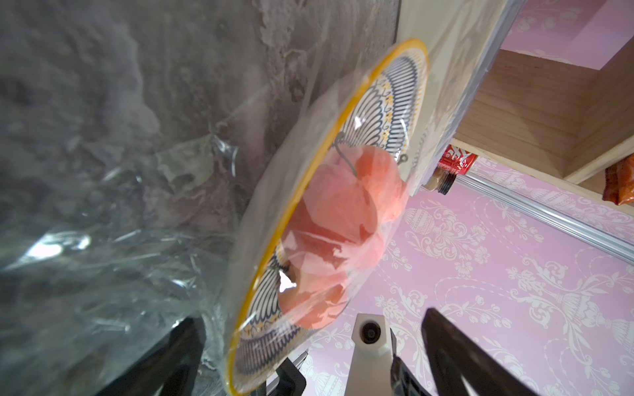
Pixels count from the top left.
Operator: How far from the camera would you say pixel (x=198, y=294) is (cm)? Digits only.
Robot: 10.5
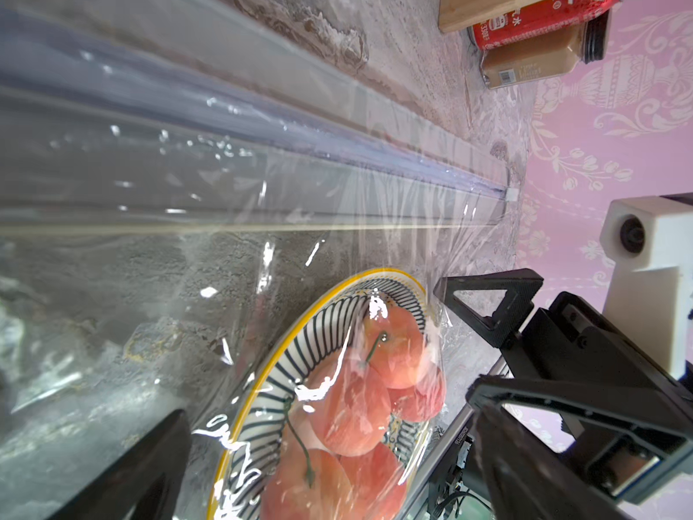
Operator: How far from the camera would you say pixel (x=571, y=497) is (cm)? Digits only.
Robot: 6.3
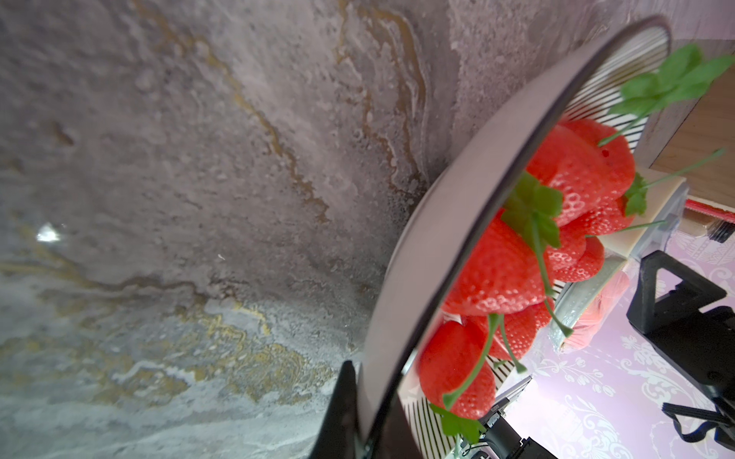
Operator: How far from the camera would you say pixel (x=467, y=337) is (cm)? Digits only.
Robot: 13.2
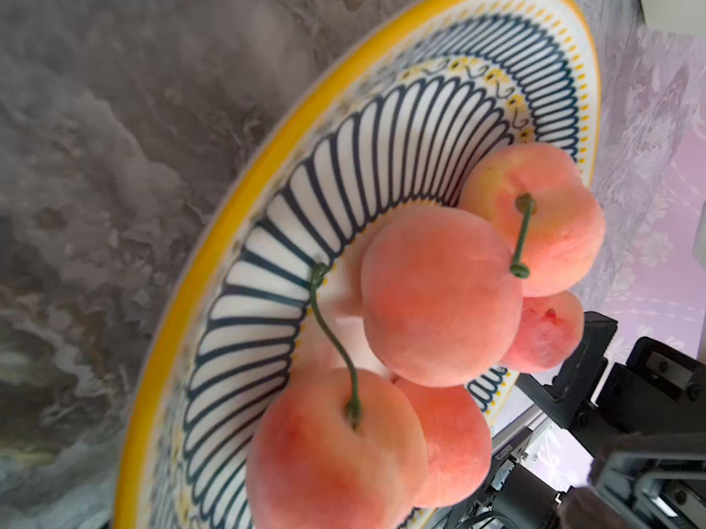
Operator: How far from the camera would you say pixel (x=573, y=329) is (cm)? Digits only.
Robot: 15.6
